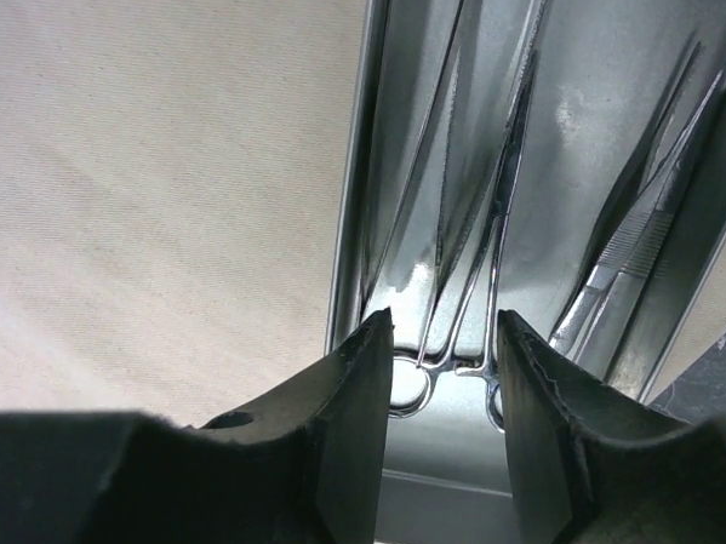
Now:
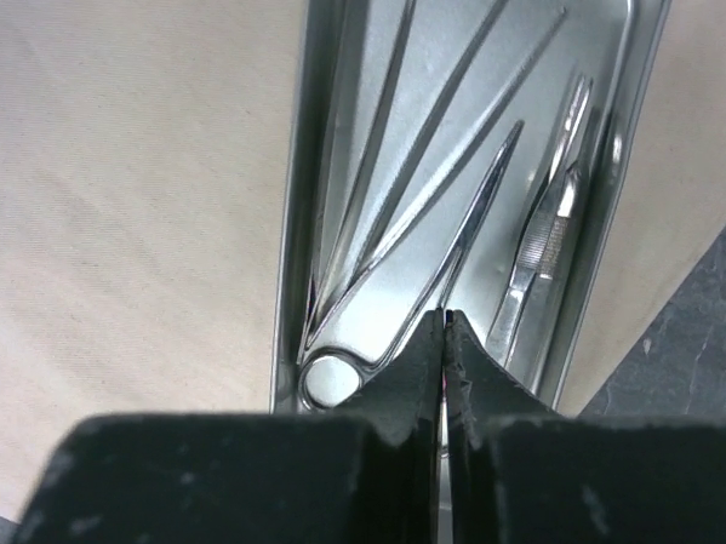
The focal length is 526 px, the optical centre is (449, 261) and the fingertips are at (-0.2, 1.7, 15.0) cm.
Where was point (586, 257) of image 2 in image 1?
[675, 253]
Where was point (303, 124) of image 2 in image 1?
[365, 95]
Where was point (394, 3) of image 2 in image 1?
out of view
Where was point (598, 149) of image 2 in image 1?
[707, 134]
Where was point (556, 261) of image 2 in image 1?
[643, 258]
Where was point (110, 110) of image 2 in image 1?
[115, 73]
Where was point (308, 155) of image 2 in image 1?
[364, 133]
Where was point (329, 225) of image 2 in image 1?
[382, 212]
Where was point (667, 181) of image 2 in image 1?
out of view
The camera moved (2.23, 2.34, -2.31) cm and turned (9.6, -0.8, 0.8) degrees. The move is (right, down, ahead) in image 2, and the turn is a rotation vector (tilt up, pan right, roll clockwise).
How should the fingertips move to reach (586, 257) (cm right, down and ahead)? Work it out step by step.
Match in image 1: (675, 253)
Lens distortion: small
With the camera's turn undone = (675, 253) rotated by (-9.6, 0.8, -0.8) degrees = (687, 339)
Disparity in x = 687 − 586 = 101 px
Pixels from centre = 687 − 449 = 238 px
Depth = (focal length × move right − pixels from centre × move ahead) ÷ disparity = (526 × 2.23 − 238 × (-2.31)) ÷ 101 = (1172.98 − (-549.78)) ÷ 101 = 1722.76 ÷ 101 = 17.1 cm
Right of the camera = (x − centre x) × depth ÷ focal length = (586 − 449) × 17.1 ÷ 526 = 4.5 cm
Down from the camera = (y − centre y) × depth ÷ focal length = (257 − 261) × 17.1 ÷ 526 = -0.1 cm
Offset = (right, down, depth) − fingertips = (4.5, -0.1, 17.1) − (-0.2, 1.7, 15.0) = (4.7, -1.8, 2.1) cm
Is that point where the fingertips would close? no
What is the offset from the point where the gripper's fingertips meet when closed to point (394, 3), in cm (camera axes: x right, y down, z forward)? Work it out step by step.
Match in image 1: out of view, so can't triangulate
Depth ≈ 15.2 cm
Right of the camera = (x − centre x) × depth ÷ focal length = (394 − 449) × 15.2 ÷ 526 = -1.6 cm
Down from the camera = (y − centre y) × depth ÷ focal length = (3 − 261) × 15.2 ÷ 526 = -7.5 cm
Offset = (right, down, depth) − fingertips = (-1.6, -7.5, 15.2) − (-0.2, 1.7, 15.0) = (-1.4, -9.2, 0.2) cm
Is that point where the fingertips would close? no
